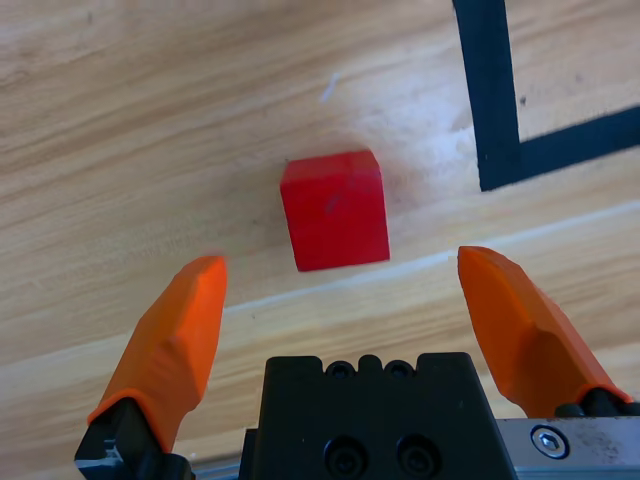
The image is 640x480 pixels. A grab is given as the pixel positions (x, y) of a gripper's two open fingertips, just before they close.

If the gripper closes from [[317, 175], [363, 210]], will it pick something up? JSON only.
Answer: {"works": false, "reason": "too_narrow"}

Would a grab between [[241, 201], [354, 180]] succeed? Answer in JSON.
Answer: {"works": false, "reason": "finger_hits_object"}

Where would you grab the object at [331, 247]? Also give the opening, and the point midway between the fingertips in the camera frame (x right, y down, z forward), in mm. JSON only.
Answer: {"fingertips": [[270, 211], [401, 190]], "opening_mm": 63, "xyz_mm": [8, -20, 187]}

